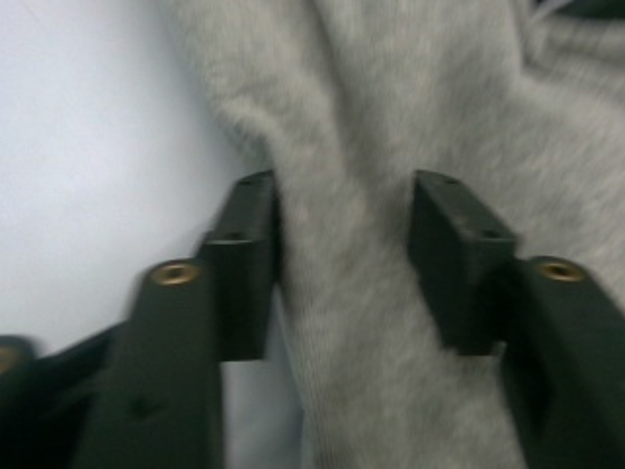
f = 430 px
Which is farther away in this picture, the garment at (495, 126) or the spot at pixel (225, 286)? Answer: garment at (495, 126)
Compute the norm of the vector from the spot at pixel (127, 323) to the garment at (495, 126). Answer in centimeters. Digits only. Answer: 11.1
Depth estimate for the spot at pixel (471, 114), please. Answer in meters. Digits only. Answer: 0.127
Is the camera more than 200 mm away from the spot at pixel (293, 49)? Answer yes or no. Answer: no
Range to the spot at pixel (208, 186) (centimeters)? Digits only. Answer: 12.7
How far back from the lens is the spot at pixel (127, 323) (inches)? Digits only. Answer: 2.6
